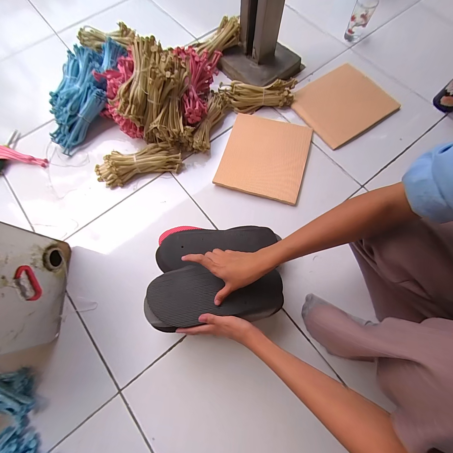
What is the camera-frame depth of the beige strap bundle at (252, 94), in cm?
69.4
